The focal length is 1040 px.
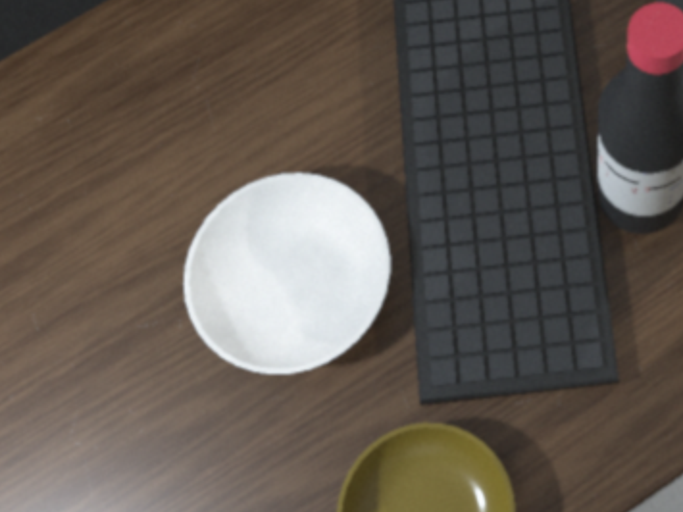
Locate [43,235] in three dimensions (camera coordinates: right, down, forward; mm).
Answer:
(-207, -15, 791)

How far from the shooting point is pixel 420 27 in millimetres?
753

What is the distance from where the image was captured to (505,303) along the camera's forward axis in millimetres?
680

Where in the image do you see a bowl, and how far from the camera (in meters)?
(287, 274), 0.735 meters

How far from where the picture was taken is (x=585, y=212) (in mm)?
687

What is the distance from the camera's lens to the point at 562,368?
2.159 ft

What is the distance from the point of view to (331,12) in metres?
0.793

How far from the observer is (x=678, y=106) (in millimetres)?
531

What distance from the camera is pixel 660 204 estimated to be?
0.633 meters

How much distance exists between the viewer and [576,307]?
66.7 cm
